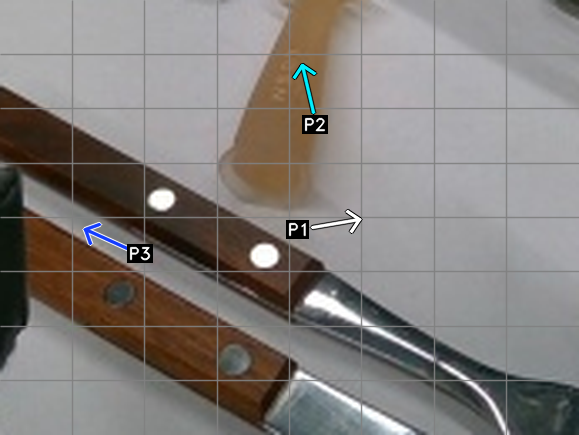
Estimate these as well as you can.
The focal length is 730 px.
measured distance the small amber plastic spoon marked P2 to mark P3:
2.6 in
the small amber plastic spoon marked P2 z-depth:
7.1 in
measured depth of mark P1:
6.6 in
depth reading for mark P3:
6.4 in
